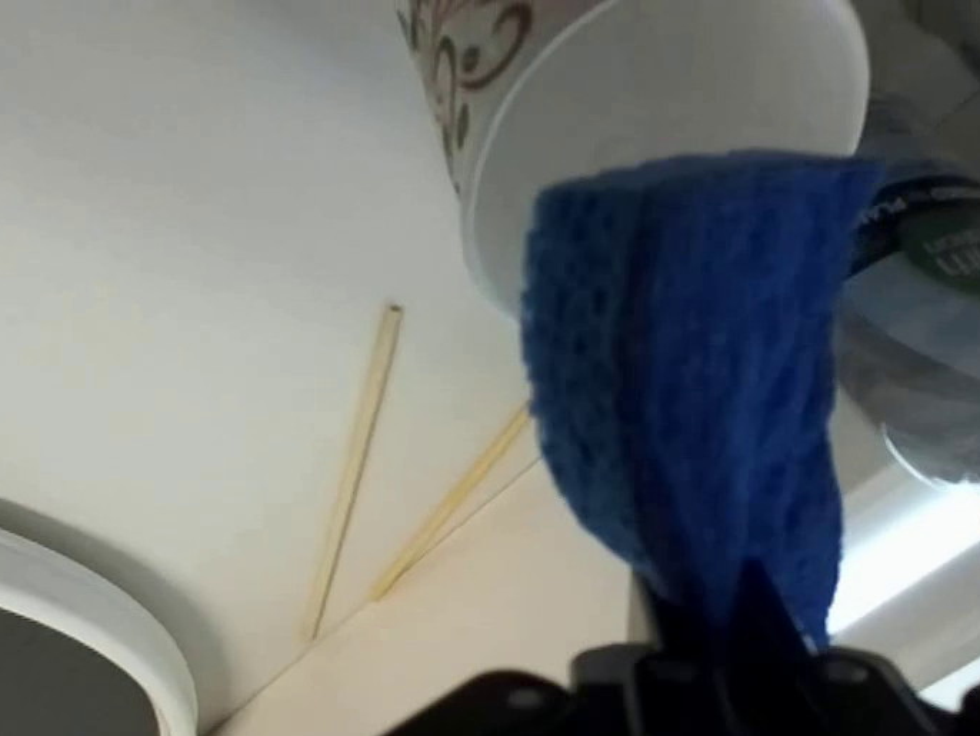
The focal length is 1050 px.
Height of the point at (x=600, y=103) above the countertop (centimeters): 11.4
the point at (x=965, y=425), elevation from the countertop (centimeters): 13.7
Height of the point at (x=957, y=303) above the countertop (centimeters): 10.6
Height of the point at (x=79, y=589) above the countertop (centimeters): 2.2
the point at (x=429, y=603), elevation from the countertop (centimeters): 2.3
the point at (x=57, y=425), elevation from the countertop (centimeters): 0.0
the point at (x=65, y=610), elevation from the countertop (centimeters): 3.3
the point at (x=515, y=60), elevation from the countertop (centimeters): 10.7
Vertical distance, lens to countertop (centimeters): 26.7
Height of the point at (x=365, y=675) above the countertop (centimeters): 3.1
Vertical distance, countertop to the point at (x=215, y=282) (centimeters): 0.0
